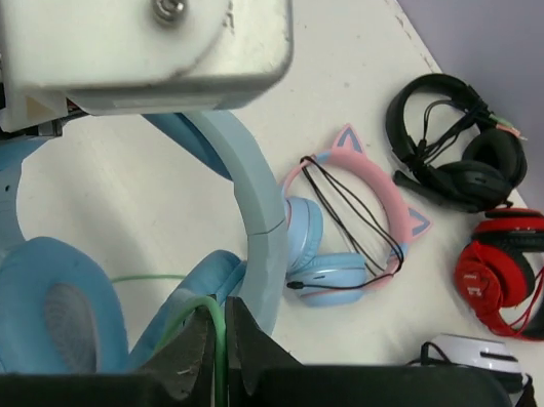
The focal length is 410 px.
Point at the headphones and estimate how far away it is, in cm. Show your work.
Position in the image: (475, 185)
Opposite edges: (394, 99), (505, 202)
Apparent size = sqrt((505 - 394)^2 + (202 - 99)^2) = 151 px
True size: about 19.3 cm
Depth = focal length * true size / apparent size = 410 * 19.3 / 151 = 52.4 cm
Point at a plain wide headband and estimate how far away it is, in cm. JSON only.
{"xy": [212, 134], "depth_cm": 16.5}
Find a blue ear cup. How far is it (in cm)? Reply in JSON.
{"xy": [52, 321], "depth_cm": 22.6}
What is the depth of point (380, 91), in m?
0.56
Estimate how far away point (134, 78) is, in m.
0.06
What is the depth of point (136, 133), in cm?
46.7
